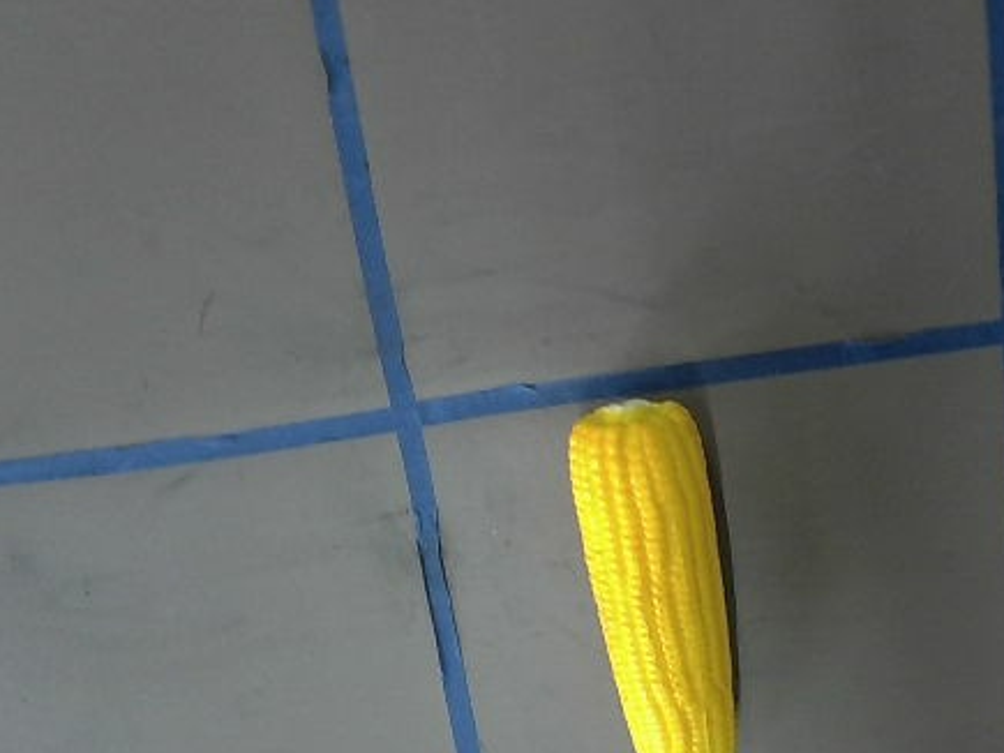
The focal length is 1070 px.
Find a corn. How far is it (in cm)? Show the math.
Position in the image: (638, 465)
Edges: (603, 632), (726, 611)
Apparent size = sqrt((726 - 603)^2 + (632 - 611)^2) = 125 px
Real size ≈ 4.7 cm
Depth = focal length * real size / apparent size = 1070 * 4.7 / 125 = 40.2 cm
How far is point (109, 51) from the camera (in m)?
0.390
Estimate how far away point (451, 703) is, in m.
0.454
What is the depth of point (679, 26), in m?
0.385
